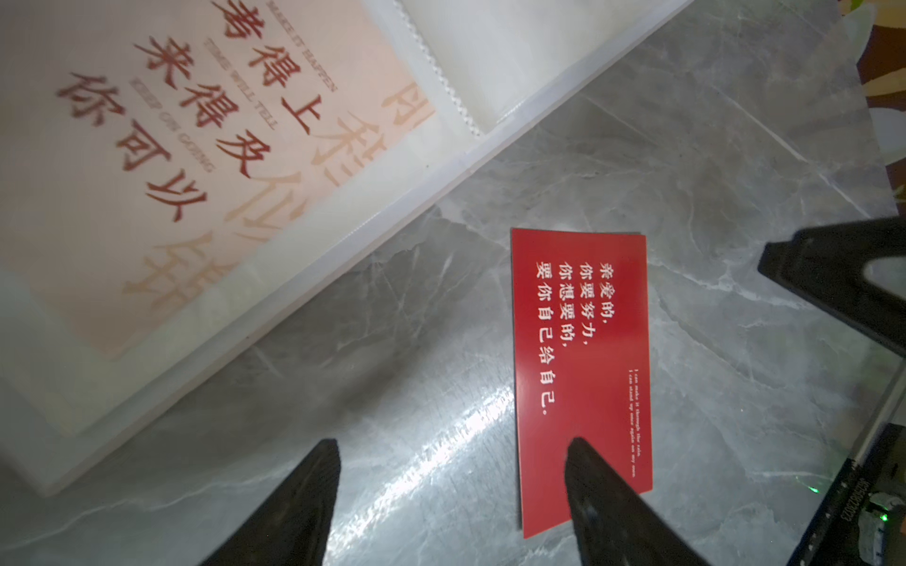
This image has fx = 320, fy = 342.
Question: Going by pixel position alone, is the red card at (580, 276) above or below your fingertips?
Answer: Above.

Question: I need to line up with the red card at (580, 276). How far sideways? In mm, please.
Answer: Right by 73 mm.

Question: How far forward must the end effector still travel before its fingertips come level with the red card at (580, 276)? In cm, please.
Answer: Roughly 9.7 cm.

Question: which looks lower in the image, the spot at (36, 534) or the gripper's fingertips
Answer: The spot at (36, 534).

